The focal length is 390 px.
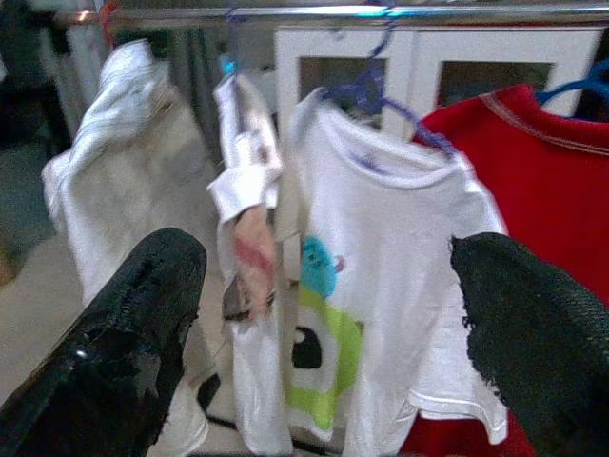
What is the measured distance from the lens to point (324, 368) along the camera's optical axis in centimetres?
60.2

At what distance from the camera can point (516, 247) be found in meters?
0.082

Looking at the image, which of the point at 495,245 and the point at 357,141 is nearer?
the point at 495,245

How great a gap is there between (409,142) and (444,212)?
0.106 meters

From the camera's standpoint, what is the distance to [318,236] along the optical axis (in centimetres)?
53.8

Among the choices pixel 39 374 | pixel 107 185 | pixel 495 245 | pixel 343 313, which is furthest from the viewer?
pixel 343 313

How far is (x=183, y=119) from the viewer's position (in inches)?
23.90

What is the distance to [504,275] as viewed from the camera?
8.2 cm

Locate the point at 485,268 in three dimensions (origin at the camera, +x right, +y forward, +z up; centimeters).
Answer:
(4.2, 8.9, -1.0)

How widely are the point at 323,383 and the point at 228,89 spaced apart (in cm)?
45.8

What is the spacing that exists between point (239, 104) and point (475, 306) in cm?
43.9

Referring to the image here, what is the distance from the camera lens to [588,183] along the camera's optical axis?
1.228 feet

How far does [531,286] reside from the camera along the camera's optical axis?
73mm

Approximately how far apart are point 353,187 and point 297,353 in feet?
0.983

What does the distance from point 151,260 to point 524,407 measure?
0.081m

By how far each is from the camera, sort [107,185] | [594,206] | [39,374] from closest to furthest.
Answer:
1. [39,374]
2. [594,206]
3. [107,185]

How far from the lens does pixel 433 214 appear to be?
0.383 m

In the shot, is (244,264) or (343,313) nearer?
(244,264)

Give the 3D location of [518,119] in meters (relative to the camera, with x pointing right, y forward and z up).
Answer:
(0.229, 0.412, 0.112)

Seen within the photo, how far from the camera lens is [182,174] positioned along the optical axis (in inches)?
23.95

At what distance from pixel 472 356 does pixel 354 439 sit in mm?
533

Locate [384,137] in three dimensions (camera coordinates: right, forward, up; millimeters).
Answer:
(88, 421, 94)
